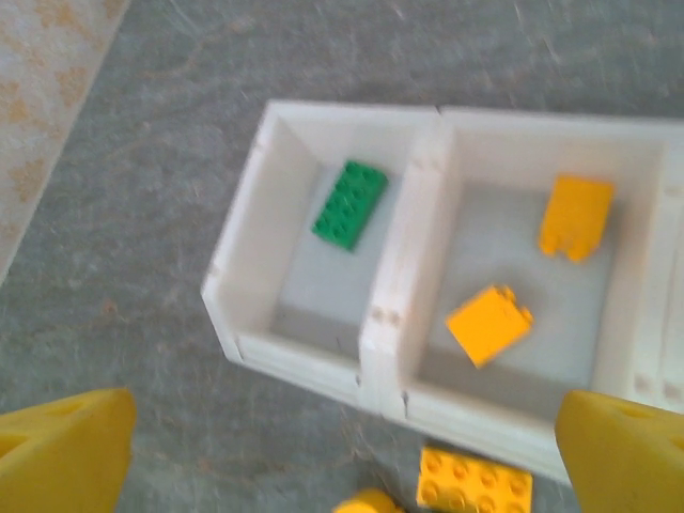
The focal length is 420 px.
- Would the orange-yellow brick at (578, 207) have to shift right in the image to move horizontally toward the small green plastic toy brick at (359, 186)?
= no
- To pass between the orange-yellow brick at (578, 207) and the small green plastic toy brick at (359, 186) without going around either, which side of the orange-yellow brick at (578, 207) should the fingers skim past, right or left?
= left
